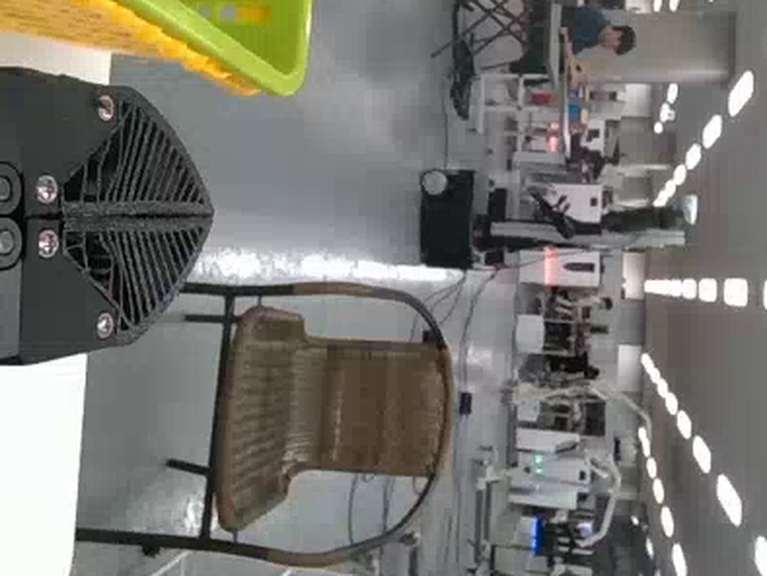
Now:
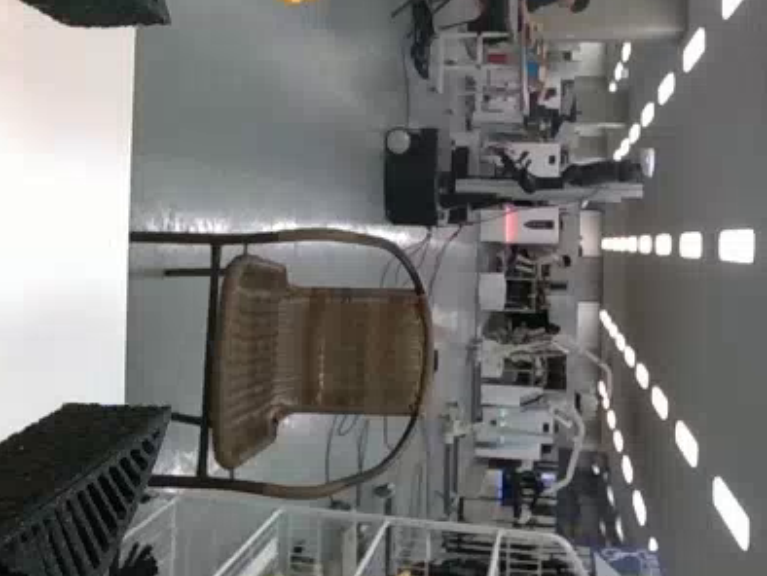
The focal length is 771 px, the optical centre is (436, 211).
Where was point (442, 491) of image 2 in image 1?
[473, 539]
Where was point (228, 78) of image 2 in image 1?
[259, 121]
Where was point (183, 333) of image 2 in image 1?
[202, 379]
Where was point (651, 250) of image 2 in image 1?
[695, 295]
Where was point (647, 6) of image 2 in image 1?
[694, 48]
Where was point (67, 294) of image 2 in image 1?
[8, 390]
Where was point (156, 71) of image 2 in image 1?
[184, 114]
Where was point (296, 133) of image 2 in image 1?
[329, 175]
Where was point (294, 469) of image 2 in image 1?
[316, 518]
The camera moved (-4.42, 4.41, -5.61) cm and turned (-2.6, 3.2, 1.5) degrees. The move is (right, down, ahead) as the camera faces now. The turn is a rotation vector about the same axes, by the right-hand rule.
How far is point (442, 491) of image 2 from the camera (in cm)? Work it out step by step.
In image 1: (473, 539)
Lens distortion: small
Corrected for the turn = (473, 539) rotated by (2.6, -3.2, -1.5) degrees = (438, 498)
Parallax in y = 498 - 491 = 7 px, too small to triangulate
Estimated depth: about 731.9 cm
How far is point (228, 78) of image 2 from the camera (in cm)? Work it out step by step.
In image 1: (259, 121)
Lens distortion: small
Corrected for the turn = (259, 121) rotated by (2.6, -3.2, -1.5) degrees = (209, 89)
Parallax in x = 209 - 228 = -19 px
Pixels from centre = 209 - 436 = -227 px
Depth = (focal length * move right - pixels from centre * move ahead) / parallax = (771 * (-4.42) - (-227) * (-5.61)) / (-19) = (-3407.82 - 1273.47) / (-19) = -4681.29 / (-19) = 246.4 cm
